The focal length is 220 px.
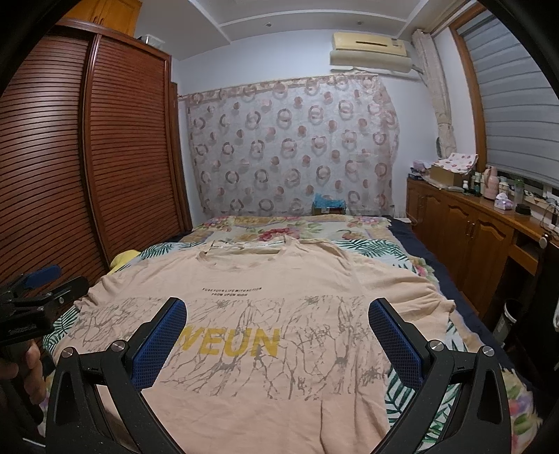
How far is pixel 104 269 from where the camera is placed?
785 millimetres

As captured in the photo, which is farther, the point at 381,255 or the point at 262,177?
the point at 262,177

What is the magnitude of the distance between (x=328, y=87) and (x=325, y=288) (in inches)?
85.26

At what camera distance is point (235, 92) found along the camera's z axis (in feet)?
6.142

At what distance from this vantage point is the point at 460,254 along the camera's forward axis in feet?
3.543

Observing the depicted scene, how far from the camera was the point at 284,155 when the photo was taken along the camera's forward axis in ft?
6.807

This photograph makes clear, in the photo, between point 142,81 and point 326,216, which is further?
point 326,216

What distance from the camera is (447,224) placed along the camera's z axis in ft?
4.094

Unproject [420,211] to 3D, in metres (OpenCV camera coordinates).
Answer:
(1.376, -0.263, 1.716)

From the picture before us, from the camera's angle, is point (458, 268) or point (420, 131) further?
point (420, 131)

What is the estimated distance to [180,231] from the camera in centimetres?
143.4

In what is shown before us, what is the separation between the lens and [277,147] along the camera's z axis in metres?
2.054

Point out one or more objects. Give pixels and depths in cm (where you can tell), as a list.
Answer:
- bed [401, 254]: 42.6 cm
- wooden cabinet [471, 223]

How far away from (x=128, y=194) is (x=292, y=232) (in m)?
0.995

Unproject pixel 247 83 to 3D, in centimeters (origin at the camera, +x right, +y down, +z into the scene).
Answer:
(-29.0, -161.9, 182.1)

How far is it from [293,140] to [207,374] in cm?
215.1

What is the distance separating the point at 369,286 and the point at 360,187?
6.408 ft

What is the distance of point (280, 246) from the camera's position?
1.651ft
